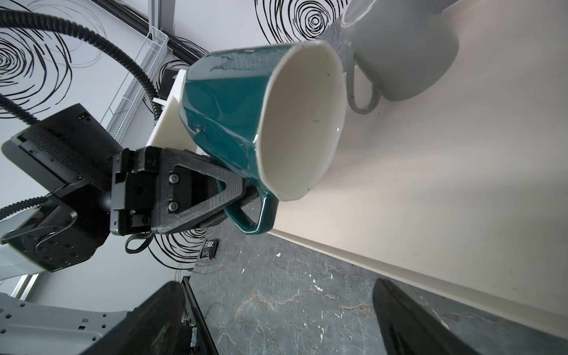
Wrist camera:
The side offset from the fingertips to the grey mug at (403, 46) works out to 11.7 cm right.
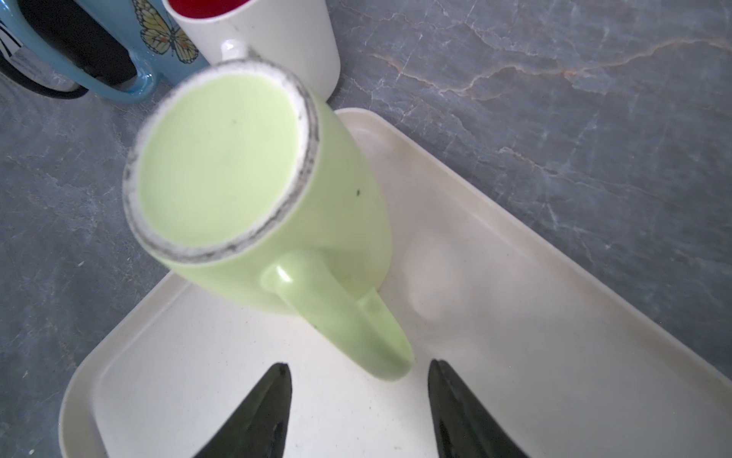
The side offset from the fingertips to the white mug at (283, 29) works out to 4.2 cm left.
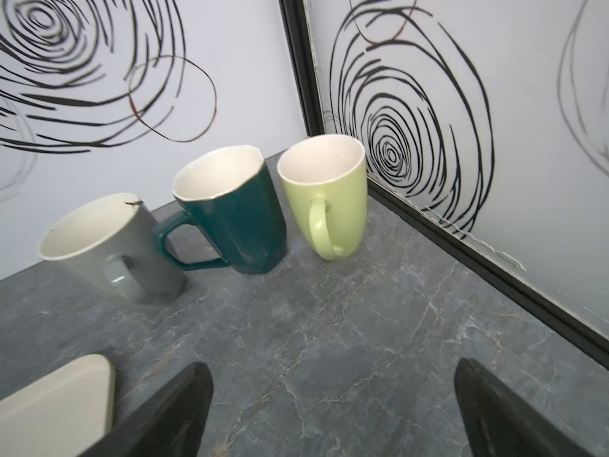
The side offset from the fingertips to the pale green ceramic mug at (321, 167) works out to 1.4 cm left.
